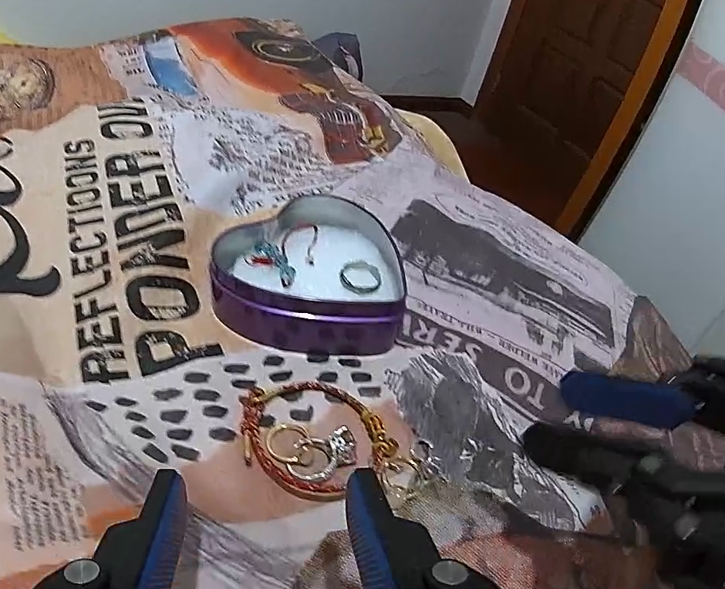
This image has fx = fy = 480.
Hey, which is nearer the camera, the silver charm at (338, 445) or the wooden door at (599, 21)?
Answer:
the silver charm
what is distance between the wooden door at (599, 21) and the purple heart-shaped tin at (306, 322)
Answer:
198.5 centimeters
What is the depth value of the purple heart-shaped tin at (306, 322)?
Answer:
22.3 centimeters
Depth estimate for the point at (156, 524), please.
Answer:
8.2 centimeters
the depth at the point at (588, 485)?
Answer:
20.3 centimeters
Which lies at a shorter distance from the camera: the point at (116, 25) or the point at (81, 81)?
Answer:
the point at (81, 81)
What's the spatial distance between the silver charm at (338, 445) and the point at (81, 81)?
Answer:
53.5 centimeters
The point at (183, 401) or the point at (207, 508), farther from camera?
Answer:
the point at (183, 401)
